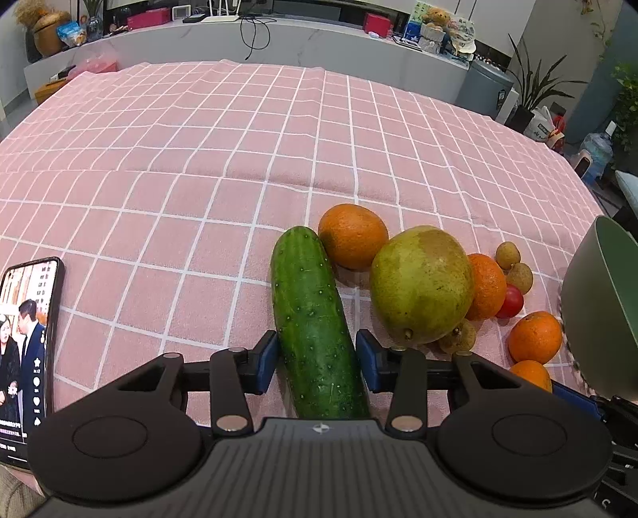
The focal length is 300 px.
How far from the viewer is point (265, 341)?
0.13 meters

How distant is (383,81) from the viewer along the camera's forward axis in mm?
1359

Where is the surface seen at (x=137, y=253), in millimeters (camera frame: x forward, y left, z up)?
(188, 134, 9)

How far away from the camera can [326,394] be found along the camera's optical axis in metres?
0.13

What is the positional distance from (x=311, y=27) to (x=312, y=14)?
0.28 meters

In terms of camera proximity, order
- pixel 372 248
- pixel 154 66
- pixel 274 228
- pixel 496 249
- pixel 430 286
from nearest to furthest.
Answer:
1. pixel 430 286
2. pixel 372 248
3. pixel 274 228
4. pixel 496 249
5. pixel 154 66

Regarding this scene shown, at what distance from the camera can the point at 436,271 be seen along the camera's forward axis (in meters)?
0.15

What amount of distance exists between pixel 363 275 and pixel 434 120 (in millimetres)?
326

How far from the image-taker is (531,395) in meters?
0.06

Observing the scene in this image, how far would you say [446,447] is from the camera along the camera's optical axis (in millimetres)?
50

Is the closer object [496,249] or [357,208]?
[357,208]

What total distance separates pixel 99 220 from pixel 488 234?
354mm

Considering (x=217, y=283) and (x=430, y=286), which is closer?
(x=430, y=286)

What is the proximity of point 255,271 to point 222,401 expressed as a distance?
132mm

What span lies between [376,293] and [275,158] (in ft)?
0.57

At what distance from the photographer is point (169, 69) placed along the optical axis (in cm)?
39.4

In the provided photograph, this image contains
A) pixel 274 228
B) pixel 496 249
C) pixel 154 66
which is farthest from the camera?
pixel 154 66

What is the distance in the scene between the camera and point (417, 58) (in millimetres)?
1218

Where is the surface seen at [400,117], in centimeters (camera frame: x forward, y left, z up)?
(37.2, -11.2, 20.8)

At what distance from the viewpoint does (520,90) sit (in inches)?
53.26

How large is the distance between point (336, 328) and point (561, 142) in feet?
7.89

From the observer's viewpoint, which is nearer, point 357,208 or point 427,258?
point 427,258

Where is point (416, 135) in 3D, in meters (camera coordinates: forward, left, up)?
(0.347, -0.124, 0.169)
